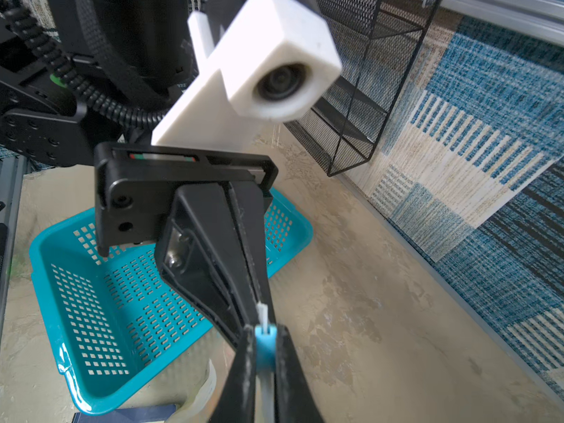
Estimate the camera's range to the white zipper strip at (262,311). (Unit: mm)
98 millimetres
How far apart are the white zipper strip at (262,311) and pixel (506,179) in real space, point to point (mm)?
483 millimetres
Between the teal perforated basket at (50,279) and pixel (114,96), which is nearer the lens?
pixel (114,96)
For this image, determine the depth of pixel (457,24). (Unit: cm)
39.5 centimetres
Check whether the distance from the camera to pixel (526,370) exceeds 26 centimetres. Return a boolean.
true
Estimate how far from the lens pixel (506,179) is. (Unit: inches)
16.0 inches
